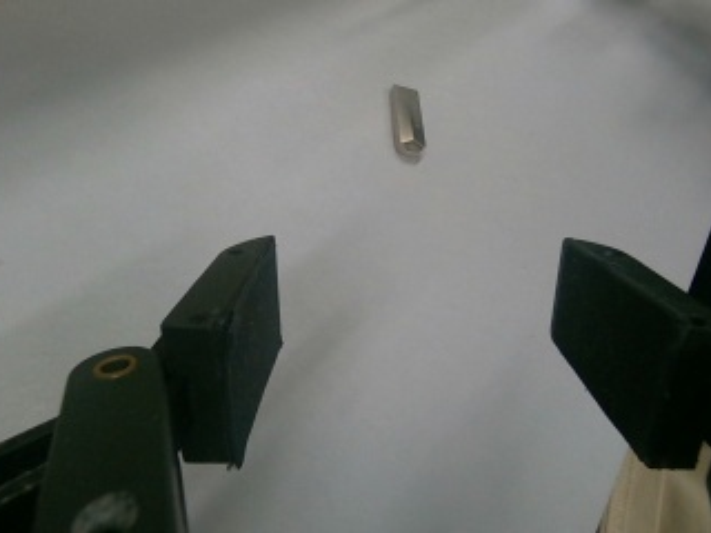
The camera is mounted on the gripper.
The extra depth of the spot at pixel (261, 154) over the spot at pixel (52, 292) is 43 mm.
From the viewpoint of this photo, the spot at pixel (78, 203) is 152 mm away.
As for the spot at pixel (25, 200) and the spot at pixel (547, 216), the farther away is the spot at pixel (547, 216).
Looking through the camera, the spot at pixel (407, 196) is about 195 mm away.
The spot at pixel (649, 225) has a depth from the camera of 233 mm.
